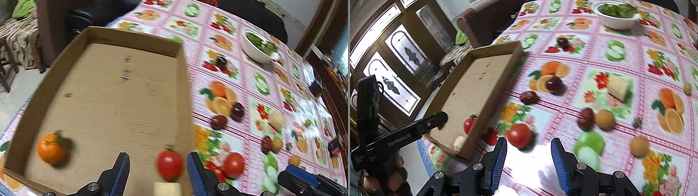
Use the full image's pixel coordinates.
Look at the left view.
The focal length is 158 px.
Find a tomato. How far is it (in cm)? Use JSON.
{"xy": [169, 164], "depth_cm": 16.0}
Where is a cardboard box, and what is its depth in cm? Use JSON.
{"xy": [125, 50], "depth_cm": 29.8}
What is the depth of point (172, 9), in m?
0.452
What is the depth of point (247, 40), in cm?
36.0
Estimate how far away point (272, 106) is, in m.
0.301
